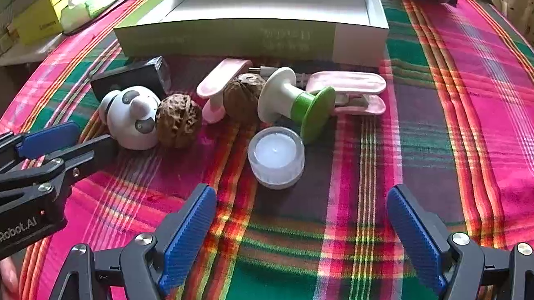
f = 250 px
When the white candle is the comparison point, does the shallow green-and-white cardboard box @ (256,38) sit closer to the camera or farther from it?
Farther
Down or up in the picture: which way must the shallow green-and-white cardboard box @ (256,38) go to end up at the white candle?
Down
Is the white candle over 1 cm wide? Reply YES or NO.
YES
